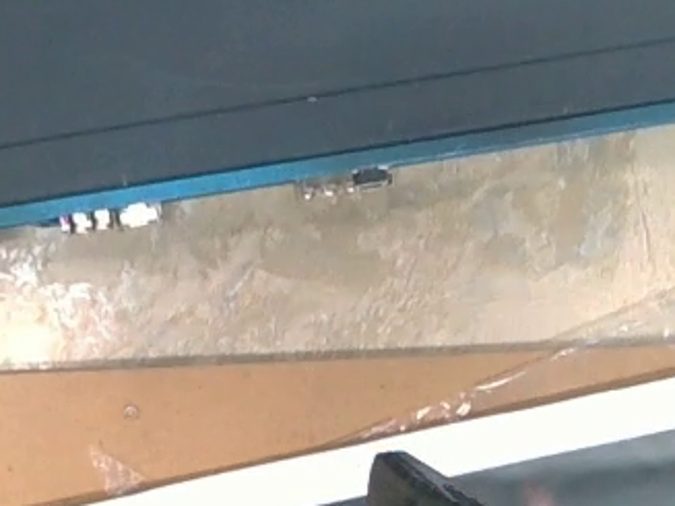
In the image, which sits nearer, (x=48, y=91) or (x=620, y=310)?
(x=48, y=91)

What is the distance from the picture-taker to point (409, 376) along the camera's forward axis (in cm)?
28.5

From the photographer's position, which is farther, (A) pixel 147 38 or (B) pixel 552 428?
(B) pixel 552 428

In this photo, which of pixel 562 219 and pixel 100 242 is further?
pixel 562 219

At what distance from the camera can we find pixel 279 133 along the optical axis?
0.24 metres

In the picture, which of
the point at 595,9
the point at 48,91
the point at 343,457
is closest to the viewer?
the point at 48,91

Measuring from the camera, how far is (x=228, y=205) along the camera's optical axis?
0.28 m

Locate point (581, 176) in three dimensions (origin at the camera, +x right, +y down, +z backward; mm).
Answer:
(73, -23, -296)

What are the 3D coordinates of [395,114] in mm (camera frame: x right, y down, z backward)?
(14, -36, -243)

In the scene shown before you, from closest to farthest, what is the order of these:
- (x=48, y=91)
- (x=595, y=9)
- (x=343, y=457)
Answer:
(x=48, y=91), (x=595, y=9), (x=343, y=457)

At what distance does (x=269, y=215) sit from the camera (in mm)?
280

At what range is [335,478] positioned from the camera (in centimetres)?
27.9

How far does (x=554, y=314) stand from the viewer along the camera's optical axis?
0.966 ft

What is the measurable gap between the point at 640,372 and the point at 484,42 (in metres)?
0.12

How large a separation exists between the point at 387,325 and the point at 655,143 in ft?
0.33

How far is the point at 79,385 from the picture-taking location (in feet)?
0.88

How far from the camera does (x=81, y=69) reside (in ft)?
0.75

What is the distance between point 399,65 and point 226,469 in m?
0.13

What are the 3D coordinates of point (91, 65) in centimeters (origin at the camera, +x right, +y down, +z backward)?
(-6.5, -5.0, -23.0)

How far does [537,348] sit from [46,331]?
0.15 meters

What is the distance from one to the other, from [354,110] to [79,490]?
0.14 meters

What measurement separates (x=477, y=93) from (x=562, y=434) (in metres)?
0.11

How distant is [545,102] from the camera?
24.9 centimetres
